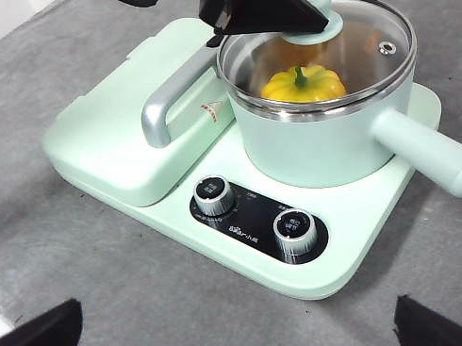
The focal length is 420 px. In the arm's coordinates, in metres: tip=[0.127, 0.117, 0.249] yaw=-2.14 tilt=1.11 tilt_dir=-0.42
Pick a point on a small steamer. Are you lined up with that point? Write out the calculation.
Small steamer: pixel (324, 145)
Going straight down, the gripper lands: below the picture
Error right in the picture ≈ 0.036 m
Error up in the picture ≈ 0.198 m
Picture right, in the arm's axes = (cos(yaw), sin(yaw)) = (cos(-2.14), sin(-2.14)) = (-0.539, -0.842)
Picture up, in the arm's axes = (-sin(yaw), cos(yaw)) = (0.842, -0.539)
Move = error right · picture right + error up · picture up = 0.036 · (-0.539, -0.842) + 0.198 · (0.842, -0.539) = (0.147, -0.137) m
Target = tip + move = (0.127, 0.117) + (0.147, -0.137) = (0.274, -0.020) m
Length of the move = √(0.147² + (-0.137)²) = 0.201 m
Lined up (within 0.02 m)? 0.201 ≥ 0.02, so no
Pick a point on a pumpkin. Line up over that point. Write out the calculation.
Pumpkin: pixel (305, 84)
Going straight down, the gripper lands: below the picture
Error right in the picture ≈ 0.029 m
Error up in the picture ≈ 0.279 m
Picture right, in the arm's axes = (cos(yaw), sin(yaw)) = (cos(-2.14), sin(-2.14)) = (-0.539, -0.842)
Picture up, in the arm's axes = (-sin(yaw), cos(yaw)) = (0.842, -0.539)
Move = error right · picture right + error up · picture up = 0.029 · (-0.539, -0.842) + 0.279 · (0.842, -0.539) = (0.219, -0.175) m
Target = tip + move = (0.127, 0.117) + (0.219, -0.175) = (0.346, -0.058) m
Length of the move = √(0.219² + (-0.175)²) = 0.280 m
Lined up already (within 0.02 m)? 0.280 ≥ 0.02, so no
